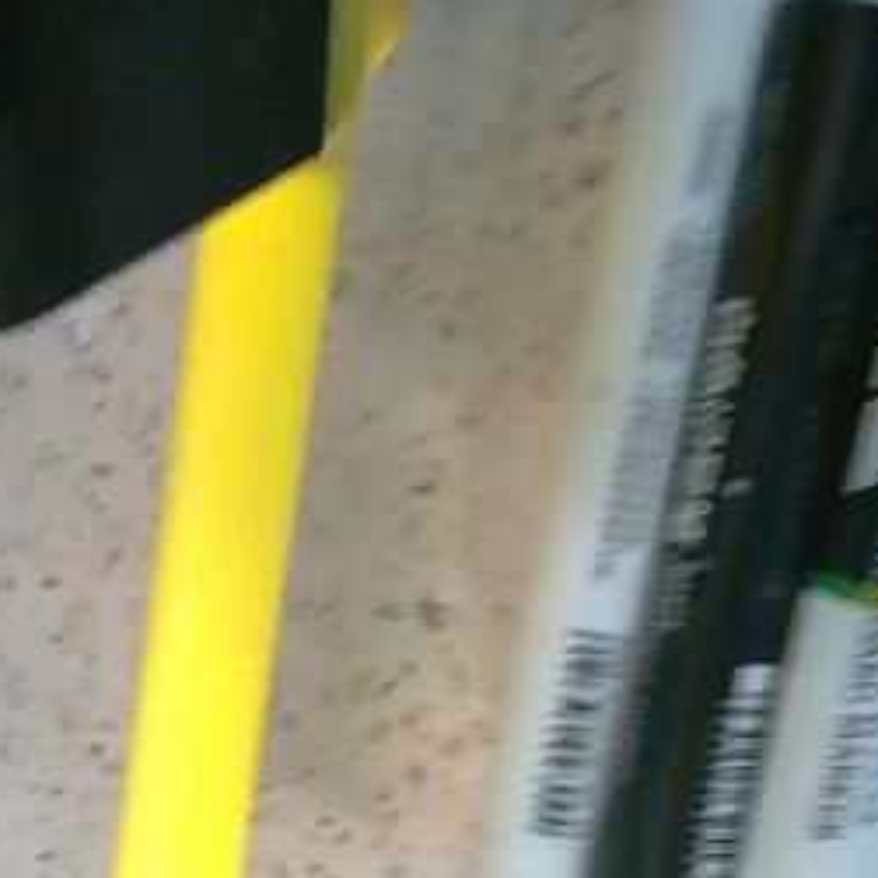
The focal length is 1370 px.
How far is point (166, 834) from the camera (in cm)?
15.3
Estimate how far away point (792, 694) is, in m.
0.141
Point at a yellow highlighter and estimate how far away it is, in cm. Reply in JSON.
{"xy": [267, 257], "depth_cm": 14.5}
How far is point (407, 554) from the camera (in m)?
0.180
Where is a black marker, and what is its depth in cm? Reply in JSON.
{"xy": [785, 355], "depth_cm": 14.1}
